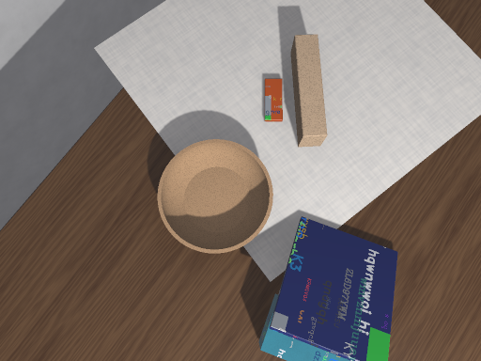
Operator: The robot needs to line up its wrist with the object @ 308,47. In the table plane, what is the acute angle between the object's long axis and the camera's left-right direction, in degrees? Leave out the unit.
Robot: 87
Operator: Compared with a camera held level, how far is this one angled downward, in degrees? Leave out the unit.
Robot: 78
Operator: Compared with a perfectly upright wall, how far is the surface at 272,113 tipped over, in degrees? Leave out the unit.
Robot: 90
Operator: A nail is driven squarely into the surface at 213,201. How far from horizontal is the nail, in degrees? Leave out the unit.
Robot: 90
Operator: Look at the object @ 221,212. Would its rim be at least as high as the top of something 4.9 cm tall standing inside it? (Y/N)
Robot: N
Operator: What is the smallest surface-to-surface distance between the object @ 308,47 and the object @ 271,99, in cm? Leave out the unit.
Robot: 1.3
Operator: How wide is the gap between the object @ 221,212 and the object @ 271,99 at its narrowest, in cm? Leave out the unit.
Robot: 4.8
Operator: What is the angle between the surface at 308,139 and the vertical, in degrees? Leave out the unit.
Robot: 2
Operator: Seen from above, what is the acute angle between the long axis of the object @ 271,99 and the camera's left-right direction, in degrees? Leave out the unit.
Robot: 89
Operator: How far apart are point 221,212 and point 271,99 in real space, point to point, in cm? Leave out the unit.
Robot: 14.1
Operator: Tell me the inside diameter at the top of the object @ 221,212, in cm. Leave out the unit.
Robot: 11.0
